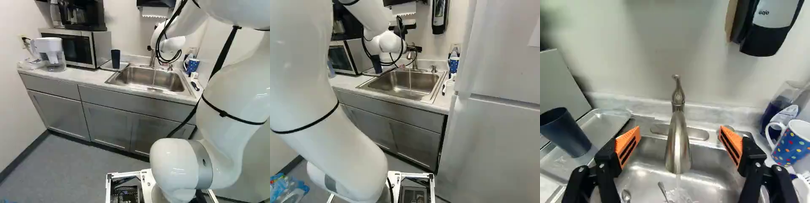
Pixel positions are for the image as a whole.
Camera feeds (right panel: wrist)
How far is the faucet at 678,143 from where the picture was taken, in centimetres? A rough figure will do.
18 centimetres, roughly.
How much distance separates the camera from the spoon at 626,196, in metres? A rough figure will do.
Around 0.42 metres.
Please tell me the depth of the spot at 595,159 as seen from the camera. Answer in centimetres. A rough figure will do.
About 10 centimetres from the camera.
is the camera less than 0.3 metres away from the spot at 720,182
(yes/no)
no
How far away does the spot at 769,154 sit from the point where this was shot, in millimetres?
Estimated at 350 millimetres.
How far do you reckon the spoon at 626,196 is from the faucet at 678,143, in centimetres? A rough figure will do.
Best guess: 45 centimetres.
